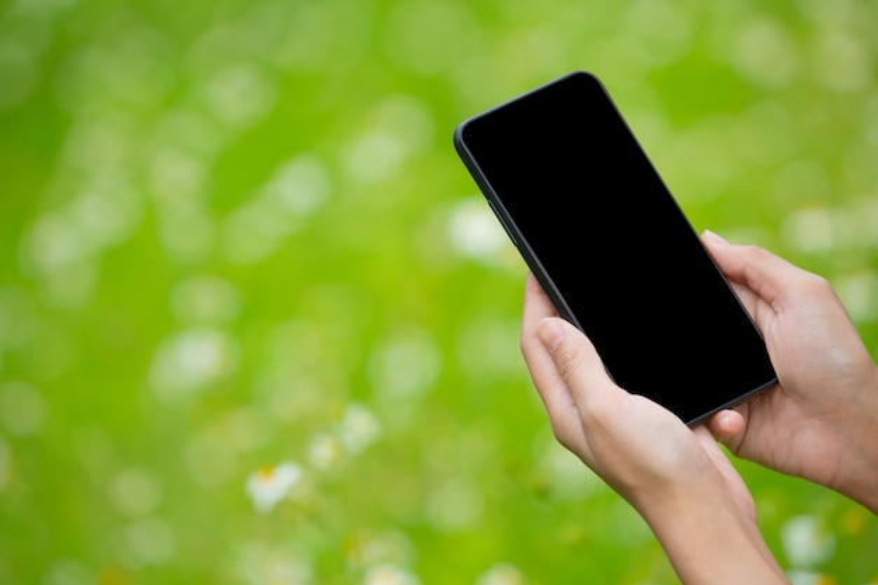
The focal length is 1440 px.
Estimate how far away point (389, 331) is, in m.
0.847
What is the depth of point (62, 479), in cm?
80.5
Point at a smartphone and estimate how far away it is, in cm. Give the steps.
Location: (615, 246)
Edges: (505, 103), (732, 403)
Apparent size = √((732 − 505)² + (403 − 103)²) = 376 px
Actual size ≈ 16.2 cm
Distance = focal length × actual size ÷ apparent size = 1440 × 16.2 ÷ 376 = 62.0 cm
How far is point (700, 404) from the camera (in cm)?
60.7
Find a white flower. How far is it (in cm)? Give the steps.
Location: (272, 484)
Edges: (253, 501), (298, 466)
Apparent size = √((298 − 253)² + (501 − 466)²) = 57 px
Actual size ≈ 2.5 cm
Distance = focal length × actual size ÷ apparent size = 1440 × 2.5 ÷ 57 = 63.2 cm
